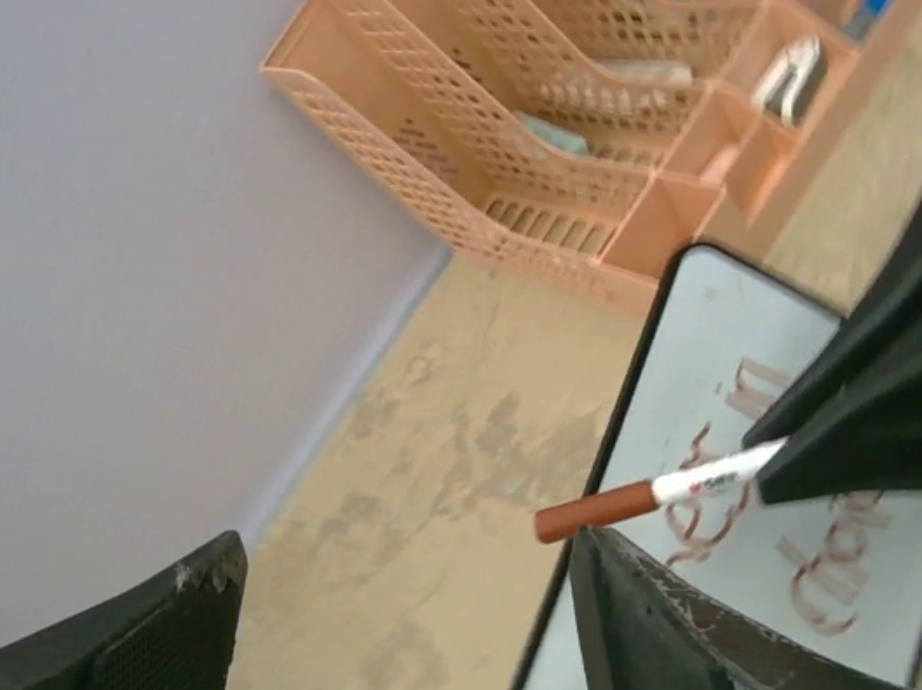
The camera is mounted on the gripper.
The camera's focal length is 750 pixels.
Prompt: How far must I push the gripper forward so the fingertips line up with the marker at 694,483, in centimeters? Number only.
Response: 6

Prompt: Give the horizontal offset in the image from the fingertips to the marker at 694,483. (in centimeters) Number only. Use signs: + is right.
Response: +8

